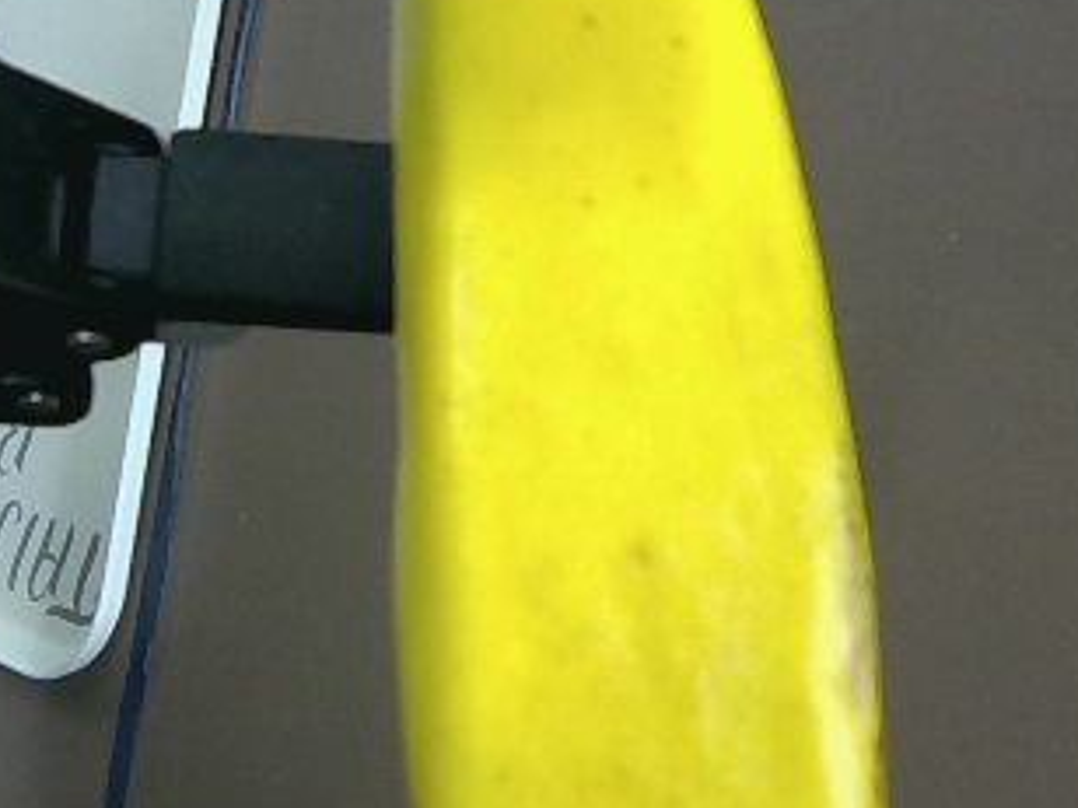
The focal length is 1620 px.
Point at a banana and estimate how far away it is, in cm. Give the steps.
Position in the image: (635, 543)
Edges: (403, 464), (850, 438)
Span in pixels = sqrt((850 - 403)^2 + (464 - 438)^2) = 448 px
Real span: about 3.3 cm
Distance = focal length * real span / span in pixels = 1620 * 3.3 / 448 = 11.9 cm
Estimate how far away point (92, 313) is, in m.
0.18
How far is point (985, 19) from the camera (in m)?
0.35
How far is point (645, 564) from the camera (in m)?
0.11
